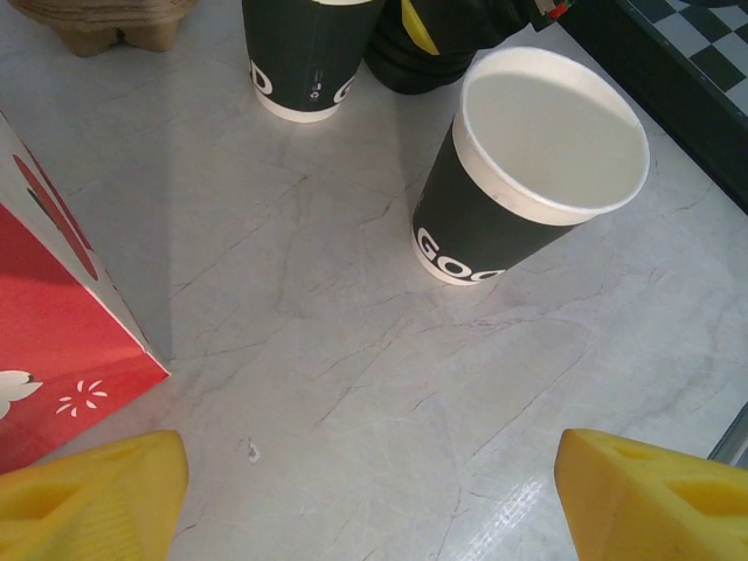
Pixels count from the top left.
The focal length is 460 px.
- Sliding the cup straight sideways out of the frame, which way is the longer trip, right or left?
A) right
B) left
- B)
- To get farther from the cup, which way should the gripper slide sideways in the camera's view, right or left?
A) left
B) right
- A)
